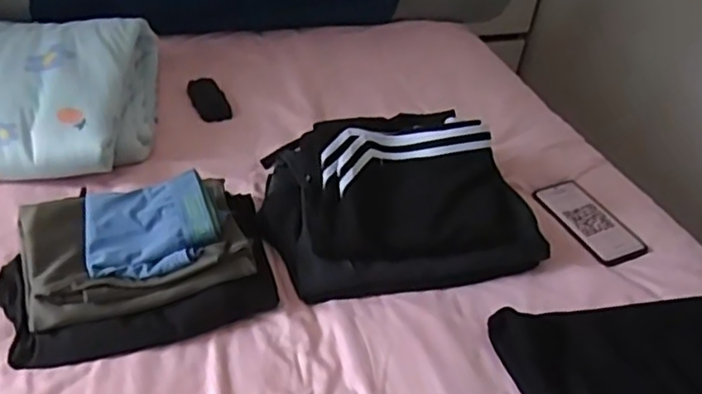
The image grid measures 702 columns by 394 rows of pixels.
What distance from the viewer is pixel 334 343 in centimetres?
72.0

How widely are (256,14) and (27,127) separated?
0.552m

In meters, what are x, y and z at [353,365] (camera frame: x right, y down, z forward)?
(0.002, 0.178, 0.696)

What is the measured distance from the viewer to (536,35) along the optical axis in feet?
7.606

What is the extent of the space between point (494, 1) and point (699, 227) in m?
0.785

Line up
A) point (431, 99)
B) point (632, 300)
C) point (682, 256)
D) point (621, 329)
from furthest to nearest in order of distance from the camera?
point (431, 99)
point (682, 256)
point (632, 300)
point (621, 329)

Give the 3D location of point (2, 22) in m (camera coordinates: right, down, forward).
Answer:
(-0.560, -0.280, 1.061)

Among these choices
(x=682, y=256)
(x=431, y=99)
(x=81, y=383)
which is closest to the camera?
(x=81, y=383)

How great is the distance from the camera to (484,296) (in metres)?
0.801

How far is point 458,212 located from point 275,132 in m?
0.360

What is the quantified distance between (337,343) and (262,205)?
0.785ft

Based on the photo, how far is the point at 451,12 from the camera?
4.636 ft

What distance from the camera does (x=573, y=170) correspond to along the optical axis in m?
1.014

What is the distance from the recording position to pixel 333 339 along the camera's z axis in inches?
28.53

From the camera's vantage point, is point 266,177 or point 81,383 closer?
point 81,383

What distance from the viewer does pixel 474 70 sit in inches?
48.77

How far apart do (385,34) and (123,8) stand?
0.500 meters

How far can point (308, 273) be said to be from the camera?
77.2 centimetres

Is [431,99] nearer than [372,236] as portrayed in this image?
No

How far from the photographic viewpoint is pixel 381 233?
771mm

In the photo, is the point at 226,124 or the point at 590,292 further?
the point at 226,124

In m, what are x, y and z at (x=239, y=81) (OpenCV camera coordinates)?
(-0.194, -0.201, 1.150)

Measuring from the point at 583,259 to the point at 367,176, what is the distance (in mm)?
307
